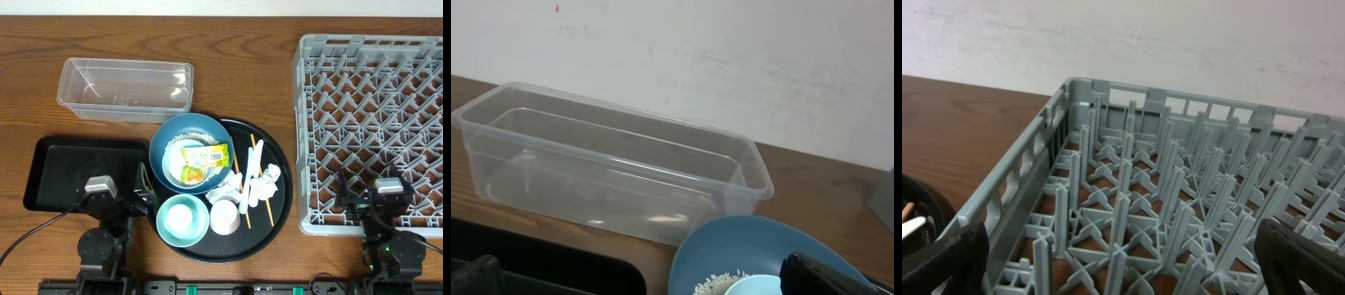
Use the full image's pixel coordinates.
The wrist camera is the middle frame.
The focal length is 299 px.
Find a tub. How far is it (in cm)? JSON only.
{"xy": [613, 173], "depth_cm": 28.1}
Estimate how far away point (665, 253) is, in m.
0.320
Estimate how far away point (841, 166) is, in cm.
61.0
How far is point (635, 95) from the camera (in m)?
0.590
